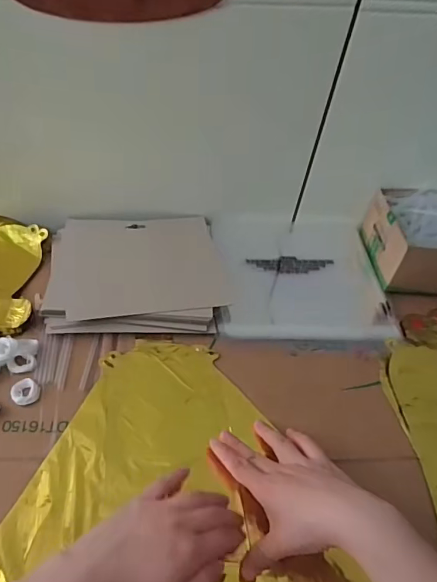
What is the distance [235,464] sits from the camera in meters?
0.41

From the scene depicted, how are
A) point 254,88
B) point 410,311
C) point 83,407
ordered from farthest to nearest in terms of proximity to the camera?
point 254,88
point 410,311
point 83,407

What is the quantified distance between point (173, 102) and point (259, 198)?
18.3cm

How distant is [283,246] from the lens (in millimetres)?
722

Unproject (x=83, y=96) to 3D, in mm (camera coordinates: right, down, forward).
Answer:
(-186, -259, 647)

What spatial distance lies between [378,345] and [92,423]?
13.12 inches

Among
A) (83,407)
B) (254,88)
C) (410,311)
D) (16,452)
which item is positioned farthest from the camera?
(254,88)

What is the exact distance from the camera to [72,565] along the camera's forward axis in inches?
11.24

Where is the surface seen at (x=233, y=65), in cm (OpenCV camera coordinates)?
(1.5, -29.7, 66.6)

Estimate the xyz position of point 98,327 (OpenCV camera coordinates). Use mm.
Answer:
(-140, 43, 523)

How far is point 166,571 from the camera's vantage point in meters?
0.31

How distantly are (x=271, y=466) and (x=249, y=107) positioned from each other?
0.50 m

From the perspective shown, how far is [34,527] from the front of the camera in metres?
0.37

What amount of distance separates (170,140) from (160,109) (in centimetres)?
4.4

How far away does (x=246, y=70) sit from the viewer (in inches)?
26.24

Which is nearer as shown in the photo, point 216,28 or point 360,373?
point 360,373

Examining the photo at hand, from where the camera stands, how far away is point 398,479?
44.5 cm

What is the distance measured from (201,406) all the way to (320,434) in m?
0.12

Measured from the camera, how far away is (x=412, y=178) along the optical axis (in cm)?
66.8

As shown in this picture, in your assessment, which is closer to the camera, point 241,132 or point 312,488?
point 312,488

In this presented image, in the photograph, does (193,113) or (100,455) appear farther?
(193,113)

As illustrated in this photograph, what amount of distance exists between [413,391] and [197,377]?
237mm

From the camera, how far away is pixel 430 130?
639 mm
